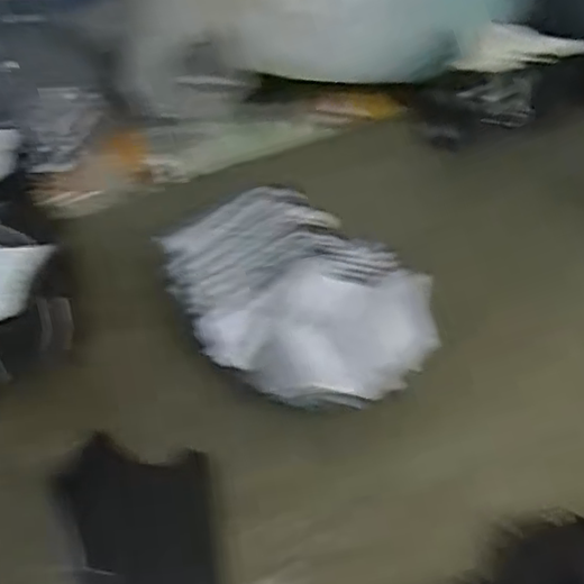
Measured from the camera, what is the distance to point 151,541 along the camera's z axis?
47.1cm

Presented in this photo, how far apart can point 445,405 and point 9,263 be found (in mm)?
322

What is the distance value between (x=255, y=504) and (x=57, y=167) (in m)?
0.415

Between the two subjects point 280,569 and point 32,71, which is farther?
point 32,71

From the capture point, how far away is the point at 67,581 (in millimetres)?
454

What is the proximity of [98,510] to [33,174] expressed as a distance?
14.76 inches

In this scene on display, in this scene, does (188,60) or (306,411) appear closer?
(306,411)

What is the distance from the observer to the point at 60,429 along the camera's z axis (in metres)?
0.528

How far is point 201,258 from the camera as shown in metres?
0.570

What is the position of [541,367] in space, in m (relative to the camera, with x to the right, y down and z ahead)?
(0.183, 0.055, 0.556)

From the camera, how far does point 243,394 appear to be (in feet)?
1.794

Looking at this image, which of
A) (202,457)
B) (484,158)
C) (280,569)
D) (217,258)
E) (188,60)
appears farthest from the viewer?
(484,158)

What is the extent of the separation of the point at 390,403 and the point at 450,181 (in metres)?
0.344

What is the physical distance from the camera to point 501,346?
0.587 m

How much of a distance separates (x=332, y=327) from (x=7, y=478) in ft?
0.794

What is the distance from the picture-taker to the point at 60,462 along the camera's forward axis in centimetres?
51.3

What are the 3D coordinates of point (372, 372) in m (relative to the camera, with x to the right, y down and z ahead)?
(0.056, 0.056, 0.528)

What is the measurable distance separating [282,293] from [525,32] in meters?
0.432

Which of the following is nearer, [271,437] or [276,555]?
[276,555]

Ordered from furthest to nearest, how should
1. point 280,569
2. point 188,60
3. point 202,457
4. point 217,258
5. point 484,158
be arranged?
point 484,158
point 188,60
point 217,258
point 202,457
point 280,569

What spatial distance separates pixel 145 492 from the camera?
0.496m

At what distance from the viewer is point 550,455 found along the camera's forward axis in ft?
1.698

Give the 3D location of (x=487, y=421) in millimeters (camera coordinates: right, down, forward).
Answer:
(139, 91, 539)
